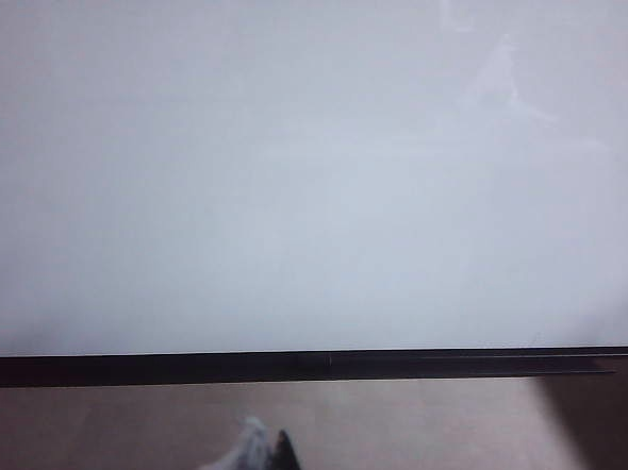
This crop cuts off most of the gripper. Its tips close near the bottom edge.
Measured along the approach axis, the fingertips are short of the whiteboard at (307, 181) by 307 millimetres.
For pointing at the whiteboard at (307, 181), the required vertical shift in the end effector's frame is down.
